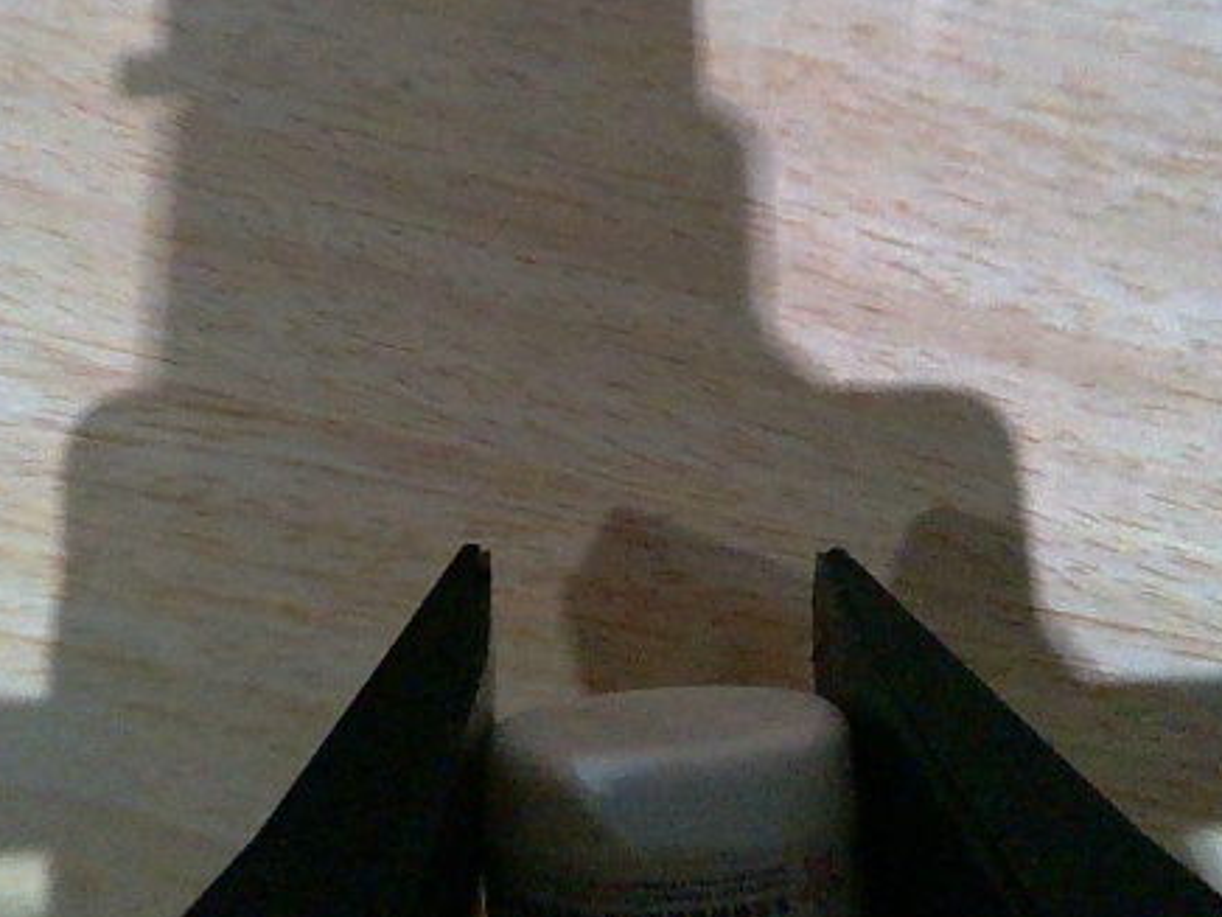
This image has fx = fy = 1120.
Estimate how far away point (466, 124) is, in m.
0.126
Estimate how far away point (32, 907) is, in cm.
10.8
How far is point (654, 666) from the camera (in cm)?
11.4
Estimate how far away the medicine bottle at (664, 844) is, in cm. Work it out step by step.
True size ≈ 2.7 cm
Edge pixels: (486, 844), (853, 844)
Size in the image = 853 - 486 = 367 px
Depth = focal length · true size / size in the image = 1120 · 2.7 / 367 = 8.2 cm
